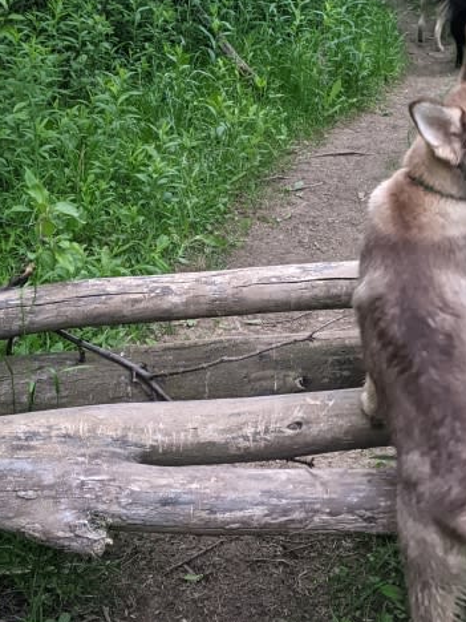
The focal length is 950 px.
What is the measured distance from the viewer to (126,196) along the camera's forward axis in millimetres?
5933

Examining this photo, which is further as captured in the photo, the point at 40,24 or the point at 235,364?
the point at 40,24

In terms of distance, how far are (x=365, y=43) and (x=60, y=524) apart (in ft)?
23.6

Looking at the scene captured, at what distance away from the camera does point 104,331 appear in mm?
4642

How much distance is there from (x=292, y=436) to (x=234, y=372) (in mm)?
532

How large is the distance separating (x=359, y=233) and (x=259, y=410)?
9.65ft

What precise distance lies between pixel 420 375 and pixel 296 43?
616cm

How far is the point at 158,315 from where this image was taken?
3933 mm

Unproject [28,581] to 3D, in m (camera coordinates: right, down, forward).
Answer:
(-0.75, 0.99, 3.60)

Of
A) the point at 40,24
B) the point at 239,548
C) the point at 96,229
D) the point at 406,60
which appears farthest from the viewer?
the point at 406,60

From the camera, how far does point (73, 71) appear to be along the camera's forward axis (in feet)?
23.2

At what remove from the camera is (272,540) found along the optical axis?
3.87 meters

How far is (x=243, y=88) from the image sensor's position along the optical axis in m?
7.66

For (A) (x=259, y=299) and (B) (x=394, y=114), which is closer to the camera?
(A) (x=259, y=299)

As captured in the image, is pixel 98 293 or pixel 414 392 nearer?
pixel 414 392

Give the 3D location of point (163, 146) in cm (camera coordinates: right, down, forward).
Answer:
(-46, -109, 634)

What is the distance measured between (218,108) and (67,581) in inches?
168

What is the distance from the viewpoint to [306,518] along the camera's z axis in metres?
3.19

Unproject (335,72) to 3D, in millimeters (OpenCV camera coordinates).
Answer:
(947, -2206, 8693)

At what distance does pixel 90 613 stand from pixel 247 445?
0.83 metres

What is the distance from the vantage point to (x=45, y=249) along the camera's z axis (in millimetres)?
4537

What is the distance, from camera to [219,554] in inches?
151

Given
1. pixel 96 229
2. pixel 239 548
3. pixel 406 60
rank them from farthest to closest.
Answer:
pixel 406 60
pixel 96 229
pixel 239 548
